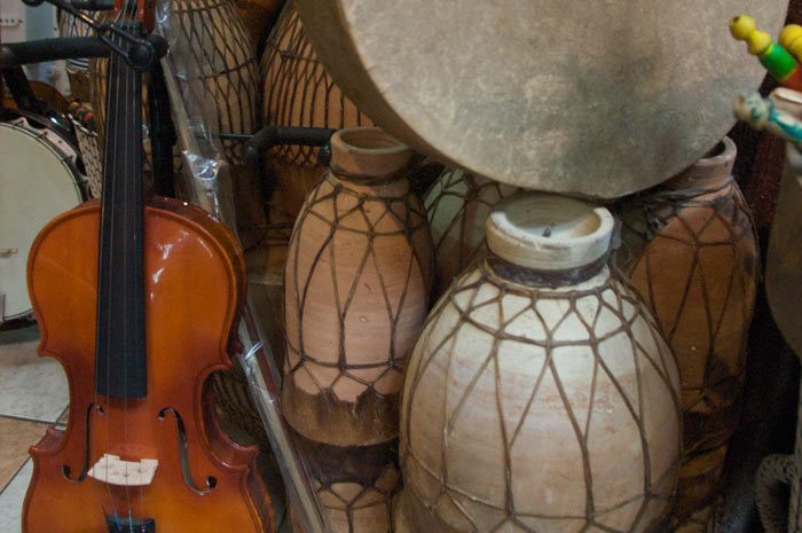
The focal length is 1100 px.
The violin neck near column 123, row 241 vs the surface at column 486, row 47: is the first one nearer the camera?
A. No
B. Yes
A
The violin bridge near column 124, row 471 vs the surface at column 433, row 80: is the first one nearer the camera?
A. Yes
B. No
B
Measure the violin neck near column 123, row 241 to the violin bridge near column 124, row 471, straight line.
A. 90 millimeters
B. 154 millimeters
B
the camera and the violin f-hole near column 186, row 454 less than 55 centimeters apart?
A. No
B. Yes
A
